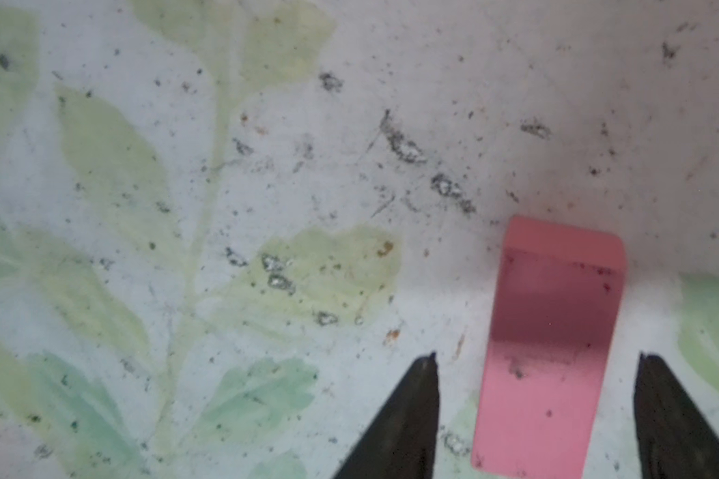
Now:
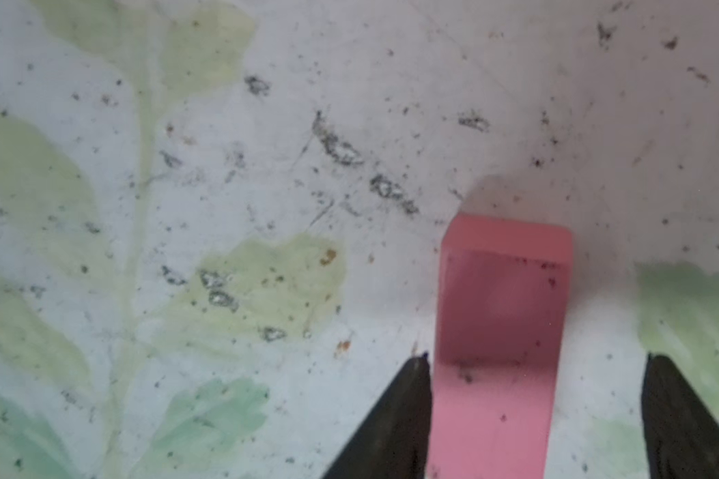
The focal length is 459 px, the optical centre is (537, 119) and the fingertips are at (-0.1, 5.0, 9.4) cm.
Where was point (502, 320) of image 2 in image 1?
[554, 320]
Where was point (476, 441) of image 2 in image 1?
[521, 434]
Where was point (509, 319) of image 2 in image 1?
[560, 320]
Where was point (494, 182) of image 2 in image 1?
[550, 187]
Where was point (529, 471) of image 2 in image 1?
[569, 466]
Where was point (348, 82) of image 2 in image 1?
[418, 84]
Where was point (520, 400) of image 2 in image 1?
[566, 398]
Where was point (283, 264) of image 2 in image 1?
[342, 253]
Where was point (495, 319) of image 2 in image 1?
[546, 319]
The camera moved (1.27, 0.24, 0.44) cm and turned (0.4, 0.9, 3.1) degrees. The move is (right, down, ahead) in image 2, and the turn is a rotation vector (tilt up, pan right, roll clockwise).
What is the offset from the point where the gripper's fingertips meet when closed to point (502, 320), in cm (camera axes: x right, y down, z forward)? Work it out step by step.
Same point in image 1: (554, 320)
Lens distortion: small
Corrected for the turn = (554, 320) rotated by (-0.4, -0.9, -3.1) degrees = (558, 323)
Parallax in x = 558 − 502 = 56 px
Pixels from centre = 558 − 537 = 21 px
Depth = (focal length × move right − pixels from centre × move ahead) / parallax = (459 × 1.27 − 21 × 0.44) / 56 = (582.93 − 9.24) / 56 = 573.69 / 56 = 10.2 cm
Right of the camera ≈ -0.8 cm
Down from the camera ≈ 4.2 cm
Offset = (right, down, depth) − fingertips = (-0.8, 4.2, 10.2) − (-0.1, 5.0, 9.4) = (-0.7, -0.8, 0.8) cm
Would the fingertips close on that exact spot? maybe
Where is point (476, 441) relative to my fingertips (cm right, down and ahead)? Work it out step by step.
Same point in image 1: (521, 434)
Lens distortion: small
Corrected for the turn = (521, 434) rotated by (-0.4, -0.9, -3.1) degrees = (531, 439)
Parallax in x = 531 − 476 = 55 px
Pixels from centre = 531 − 537 = -6 px
Depth = (focal length × move right − pixels from centre × move ahead) / parallax = (459 × 1.27 − (-6) × 0.44) / 55 = (582.93 − (-2.64)) / 55 = 585.57 / 55 = 10.6 cm
Right of the camera ≈ -1.4 cm
Down from the camera ≈ 6.9 cm
Offset = (right, down, depth) − fingertips = (-1.4, 6.9, 10.6) − (-0.1, 5.0, 9.4) = (-1.3, 1.9, 1.2) cm
Would the fingertips close on that exact spot? no
